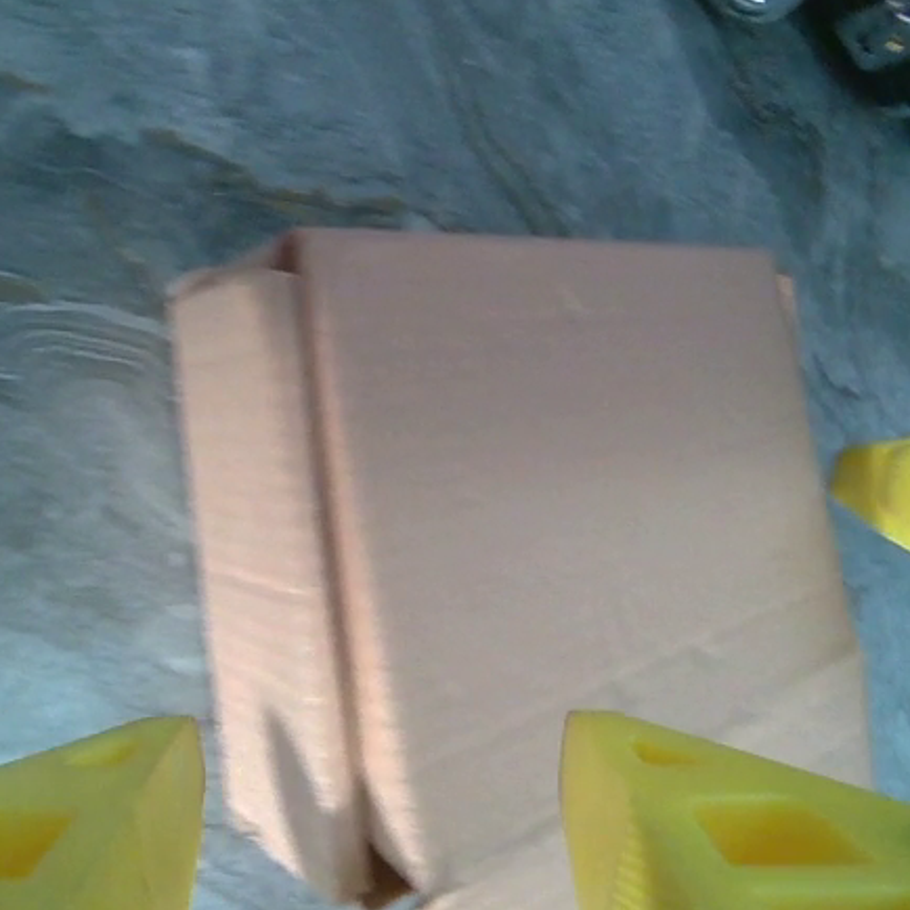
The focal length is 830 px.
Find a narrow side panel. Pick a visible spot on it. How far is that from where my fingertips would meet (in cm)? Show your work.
Where the fingertips would meet: pixel (378, 759), depth ≈ 9.3 cm
Narrow side panel: pixel (252, 575), depth ≈ 13.8 cm
Forward = object depth - fingertip depth = 13.8 - 9.3 = 4.5 cm
Right of the fingertips ≈ -2.0 cm
Down from the fingertips ≈ -1.4 cm
Distance = √(forward² + right² + down²) = √(4.5² + (-2.0)² + (-1.4)²) = 5.1 cm
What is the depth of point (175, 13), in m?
0.157
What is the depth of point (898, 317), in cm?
34.6
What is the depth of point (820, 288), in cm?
30.7
